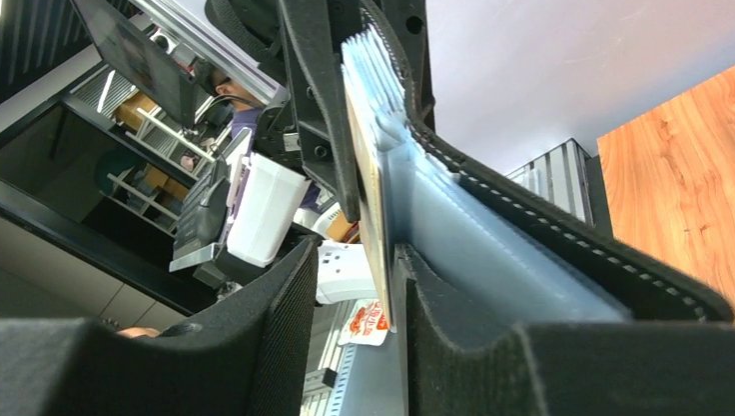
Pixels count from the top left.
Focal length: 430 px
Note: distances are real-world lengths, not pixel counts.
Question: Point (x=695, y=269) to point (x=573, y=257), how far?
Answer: 16.5 inches.

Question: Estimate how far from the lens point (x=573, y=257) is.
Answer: 3.4 inches.

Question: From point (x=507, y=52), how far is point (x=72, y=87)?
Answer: 178.9 inches.

